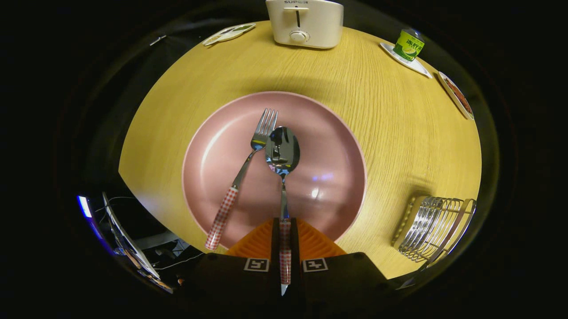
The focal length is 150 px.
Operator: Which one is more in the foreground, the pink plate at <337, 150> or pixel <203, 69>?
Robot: The pink plate at <337, 150>
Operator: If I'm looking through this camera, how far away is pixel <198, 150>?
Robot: 6.0 inches
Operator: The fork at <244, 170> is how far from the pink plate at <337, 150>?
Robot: 4.2 inches
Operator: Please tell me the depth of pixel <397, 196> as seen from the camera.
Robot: 5.6 inches
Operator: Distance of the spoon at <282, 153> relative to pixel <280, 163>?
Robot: 0.5 inches
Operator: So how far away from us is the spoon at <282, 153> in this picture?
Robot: 5.9 inches
